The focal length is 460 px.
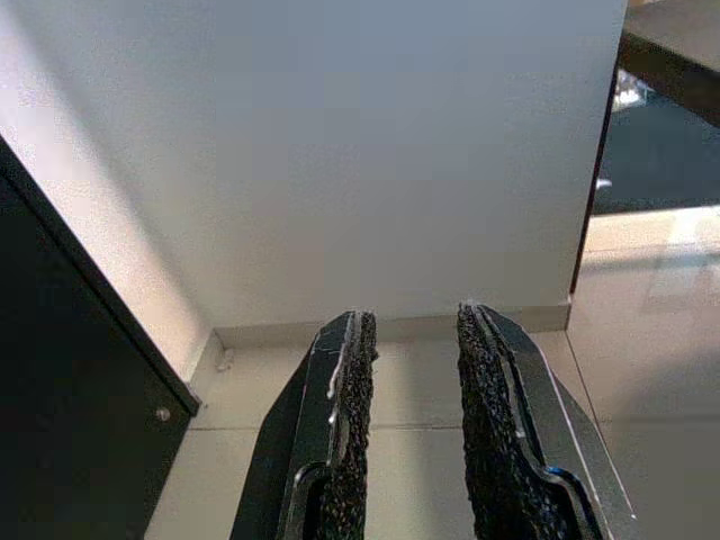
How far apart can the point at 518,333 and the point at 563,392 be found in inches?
0.68

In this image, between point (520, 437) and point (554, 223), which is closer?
point (520, 437)

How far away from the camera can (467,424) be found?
8.4cm

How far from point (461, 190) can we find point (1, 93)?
0.779 m

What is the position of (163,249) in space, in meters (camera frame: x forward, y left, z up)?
(1.019, 0.448, 0.057)

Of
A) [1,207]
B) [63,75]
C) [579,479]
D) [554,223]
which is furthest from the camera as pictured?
[554,223]

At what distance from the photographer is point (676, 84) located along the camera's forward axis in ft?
2.194

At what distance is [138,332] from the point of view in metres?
0.926

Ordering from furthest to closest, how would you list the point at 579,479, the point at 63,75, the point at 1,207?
1. the point at 63,75
2. the point at 1,207
3. the point at 579,479

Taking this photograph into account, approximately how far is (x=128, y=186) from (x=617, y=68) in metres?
0.929

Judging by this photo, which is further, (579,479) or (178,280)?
(178,280)

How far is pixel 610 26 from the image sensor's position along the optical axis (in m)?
0.723

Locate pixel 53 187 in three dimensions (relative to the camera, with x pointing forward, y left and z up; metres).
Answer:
(0.770, 0.526, 0.148)

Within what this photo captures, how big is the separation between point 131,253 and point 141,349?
0.642 ft

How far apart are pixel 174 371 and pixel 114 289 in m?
0.254

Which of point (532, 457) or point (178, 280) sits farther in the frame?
point (178, 280)

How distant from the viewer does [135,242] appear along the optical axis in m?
0.945

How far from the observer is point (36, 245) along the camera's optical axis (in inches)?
28.64

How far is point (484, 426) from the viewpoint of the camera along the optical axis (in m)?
0.076

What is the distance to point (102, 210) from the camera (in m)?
0.867

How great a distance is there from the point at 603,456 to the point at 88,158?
975mm

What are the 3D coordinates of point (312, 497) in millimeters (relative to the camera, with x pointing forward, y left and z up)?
(65, 7, -31)

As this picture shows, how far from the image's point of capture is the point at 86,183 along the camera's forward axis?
2.734ft
